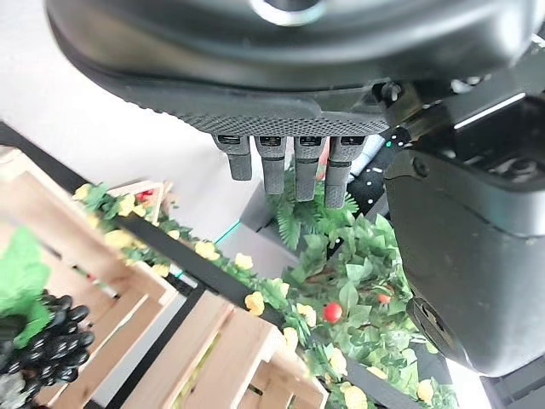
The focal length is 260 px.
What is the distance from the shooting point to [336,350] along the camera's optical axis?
1.277 ft

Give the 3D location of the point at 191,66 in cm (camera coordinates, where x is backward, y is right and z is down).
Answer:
(-4.9, -1.8, -2.8)

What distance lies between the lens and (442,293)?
0.082 meters

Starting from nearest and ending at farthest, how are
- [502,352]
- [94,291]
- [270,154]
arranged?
[502,352] < [270,154] < [94,291]

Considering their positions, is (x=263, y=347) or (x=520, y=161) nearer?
(x=520, y=161)

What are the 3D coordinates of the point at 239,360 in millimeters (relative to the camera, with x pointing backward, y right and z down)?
(-301, -52, 168)

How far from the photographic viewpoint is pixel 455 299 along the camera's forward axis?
77 mm

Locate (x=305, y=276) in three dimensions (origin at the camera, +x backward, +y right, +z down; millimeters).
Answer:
(-1242, 100, 295)

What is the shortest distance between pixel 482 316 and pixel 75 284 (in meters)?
0.619

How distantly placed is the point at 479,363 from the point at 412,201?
6.1 centimetres

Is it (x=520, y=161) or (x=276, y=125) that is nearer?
(x=520, y=161)

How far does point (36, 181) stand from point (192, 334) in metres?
0.280

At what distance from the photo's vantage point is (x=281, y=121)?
0.075 metres

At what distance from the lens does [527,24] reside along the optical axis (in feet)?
0.131

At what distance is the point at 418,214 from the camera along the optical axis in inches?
2.93

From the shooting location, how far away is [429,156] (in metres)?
0.060

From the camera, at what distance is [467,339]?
0.082m

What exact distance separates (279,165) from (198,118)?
0.082m

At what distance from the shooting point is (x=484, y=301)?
68mm

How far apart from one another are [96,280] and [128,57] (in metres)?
0.604

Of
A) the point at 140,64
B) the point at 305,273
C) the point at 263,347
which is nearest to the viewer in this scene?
the point at 140,64

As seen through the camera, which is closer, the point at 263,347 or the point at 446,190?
the point at 446,190
